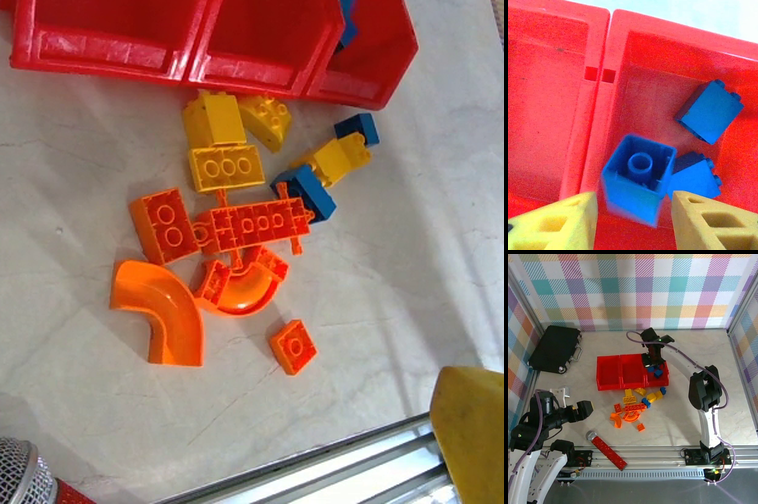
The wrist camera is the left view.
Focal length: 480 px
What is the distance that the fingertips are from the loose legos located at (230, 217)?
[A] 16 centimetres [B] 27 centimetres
[B] 27 centimetres
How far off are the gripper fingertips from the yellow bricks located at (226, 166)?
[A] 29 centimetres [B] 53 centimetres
[A] 29 centimetres
